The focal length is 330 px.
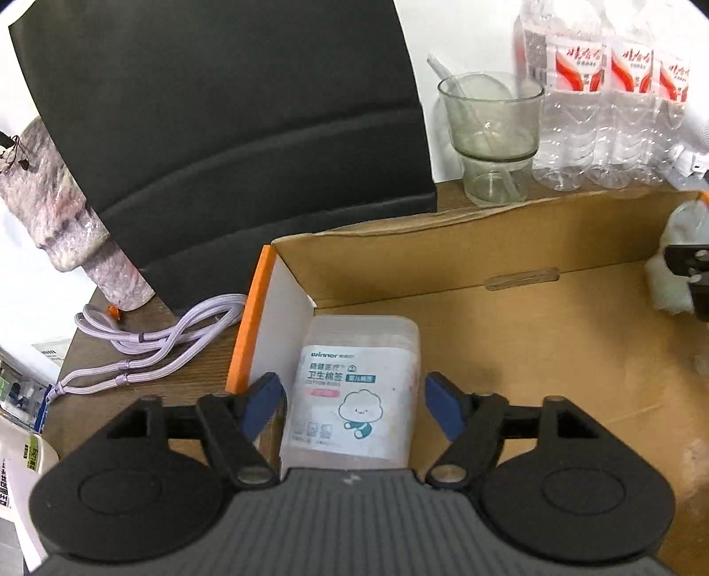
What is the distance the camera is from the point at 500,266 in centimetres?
20.5

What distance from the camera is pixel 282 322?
0.627ft

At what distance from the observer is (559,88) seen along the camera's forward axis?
18.1cm

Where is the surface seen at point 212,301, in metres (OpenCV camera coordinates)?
(-0.101, 0.003, 0.222)

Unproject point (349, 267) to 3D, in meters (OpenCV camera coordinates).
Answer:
(-0.002, -0.018, 0.204)

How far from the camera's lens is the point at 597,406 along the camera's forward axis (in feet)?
0.48

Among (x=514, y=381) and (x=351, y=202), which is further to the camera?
(x=351, y=202)

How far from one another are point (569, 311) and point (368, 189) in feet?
0.51

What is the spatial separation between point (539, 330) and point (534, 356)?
1.9 cm

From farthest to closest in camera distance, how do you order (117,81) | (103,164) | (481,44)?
(481,44)
(103,164)
(117,81)

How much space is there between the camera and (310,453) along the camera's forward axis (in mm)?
145

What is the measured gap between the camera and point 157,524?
0.04 metres

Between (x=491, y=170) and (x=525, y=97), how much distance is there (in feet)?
0.26

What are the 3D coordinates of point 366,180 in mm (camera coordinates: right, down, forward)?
(8, -72, 196)

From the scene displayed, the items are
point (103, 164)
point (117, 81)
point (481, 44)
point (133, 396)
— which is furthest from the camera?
point (133, 396)

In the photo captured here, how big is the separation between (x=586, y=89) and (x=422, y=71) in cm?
14.0

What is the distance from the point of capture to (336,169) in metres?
0.19

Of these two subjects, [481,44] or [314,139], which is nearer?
[314,139]

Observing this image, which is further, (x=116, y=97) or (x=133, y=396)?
(x=133, y=396)

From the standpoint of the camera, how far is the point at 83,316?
0.28m

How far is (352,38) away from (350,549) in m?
0.19

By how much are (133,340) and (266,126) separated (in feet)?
0.76

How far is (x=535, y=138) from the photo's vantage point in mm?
208
